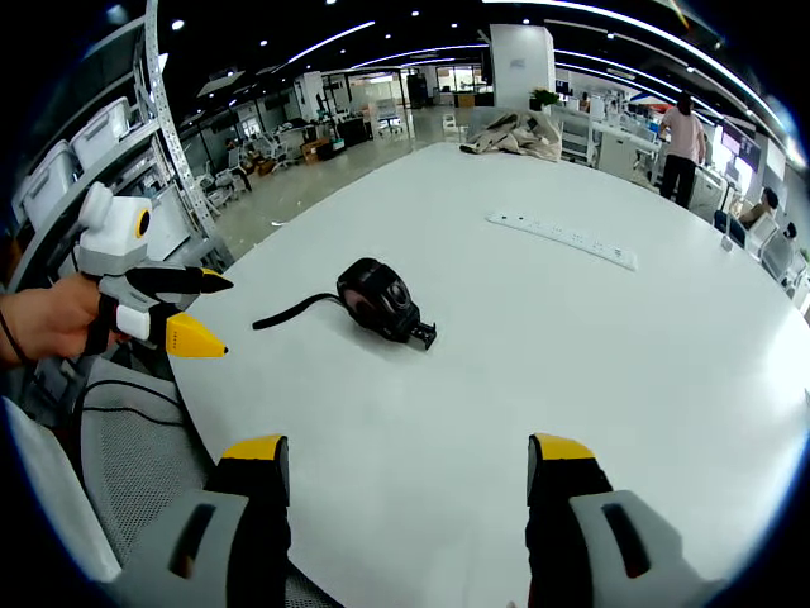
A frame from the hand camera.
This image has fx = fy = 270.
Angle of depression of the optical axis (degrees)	46°
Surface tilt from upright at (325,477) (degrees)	90°
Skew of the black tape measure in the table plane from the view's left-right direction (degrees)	5°
